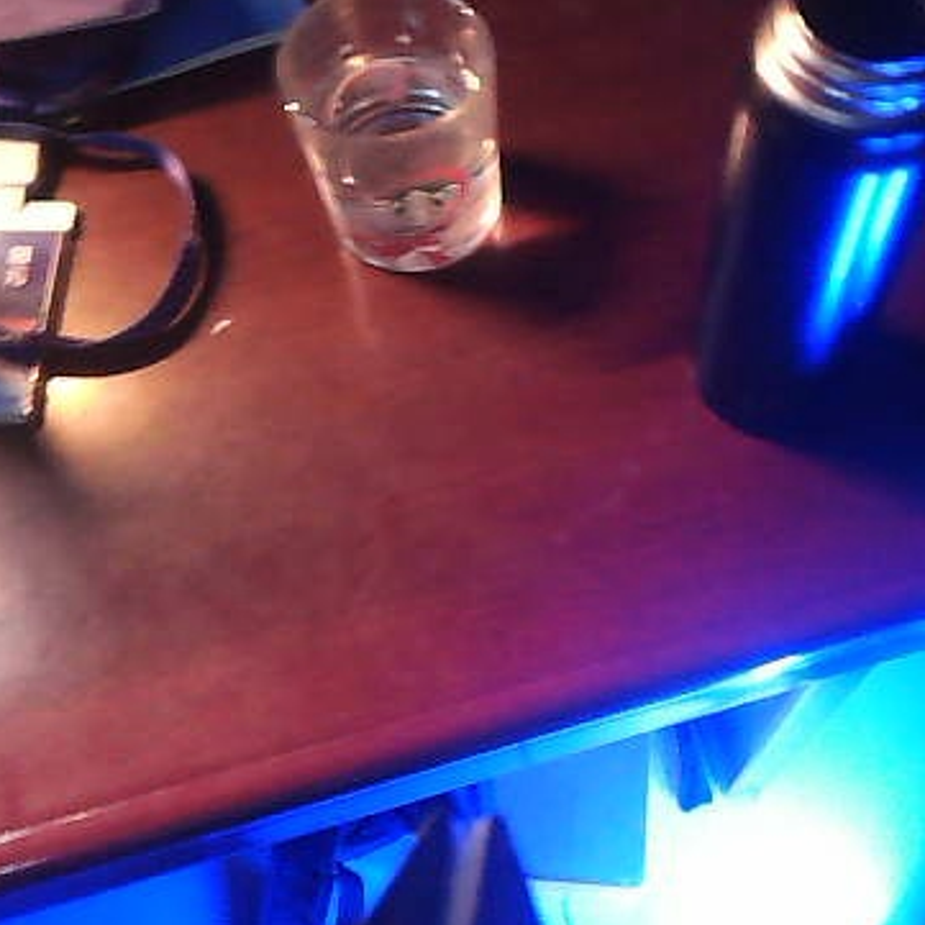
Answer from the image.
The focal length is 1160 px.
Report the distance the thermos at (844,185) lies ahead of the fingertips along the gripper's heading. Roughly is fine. 24 cm
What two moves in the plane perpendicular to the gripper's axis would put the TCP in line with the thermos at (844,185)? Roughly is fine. right: 8 cm, down: 3 cm
